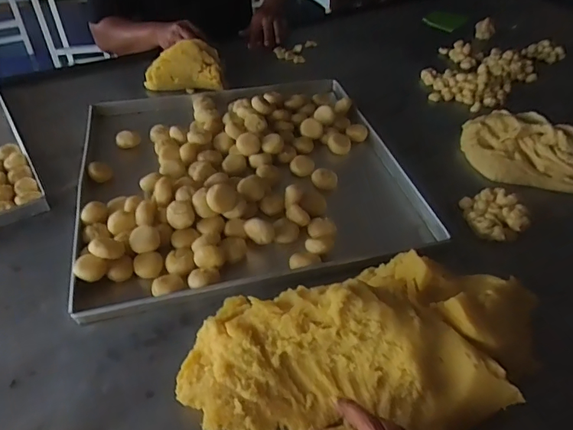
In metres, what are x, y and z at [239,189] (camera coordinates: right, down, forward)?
(-0.072, -0.039, 0.702)

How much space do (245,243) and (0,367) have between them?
32.6cm

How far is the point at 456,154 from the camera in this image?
83.8 centimetres

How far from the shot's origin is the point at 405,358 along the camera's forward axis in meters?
0.46

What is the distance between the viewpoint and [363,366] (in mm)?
479

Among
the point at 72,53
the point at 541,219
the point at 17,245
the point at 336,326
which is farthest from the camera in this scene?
the point at 72,53

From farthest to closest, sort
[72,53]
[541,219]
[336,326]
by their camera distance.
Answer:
1. [72,53]
2. [541,219]
3. [336,326]

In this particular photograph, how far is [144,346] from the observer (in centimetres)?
54.9

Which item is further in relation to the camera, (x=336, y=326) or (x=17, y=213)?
(x=17, y=213)

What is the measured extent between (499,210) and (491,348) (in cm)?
27.2

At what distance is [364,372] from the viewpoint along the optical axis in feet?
1.57

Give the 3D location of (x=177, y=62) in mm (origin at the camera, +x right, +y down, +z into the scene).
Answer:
(-229, -320, 970)

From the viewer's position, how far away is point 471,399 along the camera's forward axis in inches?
18.23

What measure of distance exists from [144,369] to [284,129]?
49.5 centimetres

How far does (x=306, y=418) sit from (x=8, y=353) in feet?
1.17

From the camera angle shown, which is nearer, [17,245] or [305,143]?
[17,245]

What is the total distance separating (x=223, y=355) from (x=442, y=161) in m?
0.54

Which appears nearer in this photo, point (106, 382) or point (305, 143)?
point (106, 382)

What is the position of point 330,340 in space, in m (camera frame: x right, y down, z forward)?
(0.045, 0.129, 0.477)

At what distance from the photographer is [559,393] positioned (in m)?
0.50

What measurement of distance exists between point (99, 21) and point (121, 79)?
268mm

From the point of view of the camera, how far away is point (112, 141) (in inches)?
34.13

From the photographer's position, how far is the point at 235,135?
2.675 feet
